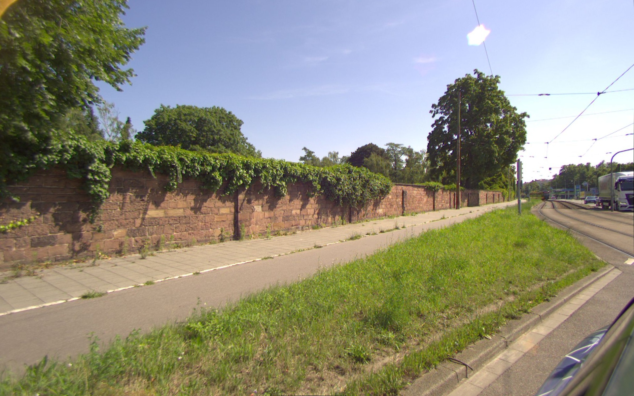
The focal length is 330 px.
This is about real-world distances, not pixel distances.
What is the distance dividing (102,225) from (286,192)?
20.3ft

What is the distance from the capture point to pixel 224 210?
31.7ft

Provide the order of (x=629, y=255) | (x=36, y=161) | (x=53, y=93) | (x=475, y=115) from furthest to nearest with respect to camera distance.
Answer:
1. (x=475, y=115)
2. (x=629, y=255)
3. (x=53, y=93)
4. (x=36, y=161)

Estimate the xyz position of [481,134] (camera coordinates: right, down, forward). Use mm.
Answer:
(19091, -6509, 36967)

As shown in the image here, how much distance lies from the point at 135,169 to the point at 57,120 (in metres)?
57.6

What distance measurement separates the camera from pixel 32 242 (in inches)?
242

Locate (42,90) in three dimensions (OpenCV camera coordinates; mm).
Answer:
(-5521, -2034, 6697)

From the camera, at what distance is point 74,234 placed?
21.9 feet

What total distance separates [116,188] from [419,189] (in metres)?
21.0

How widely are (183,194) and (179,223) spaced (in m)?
0.73

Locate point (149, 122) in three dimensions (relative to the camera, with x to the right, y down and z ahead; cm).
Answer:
(-2648, -1115, 5302)

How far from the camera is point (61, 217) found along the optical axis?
652 cm

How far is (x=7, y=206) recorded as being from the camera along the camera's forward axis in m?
5.87

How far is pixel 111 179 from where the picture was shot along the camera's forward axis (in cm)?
725

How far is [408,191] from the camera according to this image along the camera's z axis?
22268 mm

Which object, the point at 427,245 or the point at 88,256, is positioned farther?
the point at 427,245

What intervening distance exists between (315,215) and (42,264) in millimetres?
9039

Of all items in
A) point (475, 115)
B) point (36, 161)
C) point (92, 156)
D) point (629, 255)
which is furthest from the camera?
point (475, 115)

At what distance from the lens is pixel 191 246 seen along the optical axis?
842 cm

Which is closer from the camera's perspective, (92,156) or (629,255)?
(92,156)

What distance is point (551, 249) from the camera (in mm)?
7401

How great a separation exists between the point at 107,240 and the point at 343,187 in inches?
359
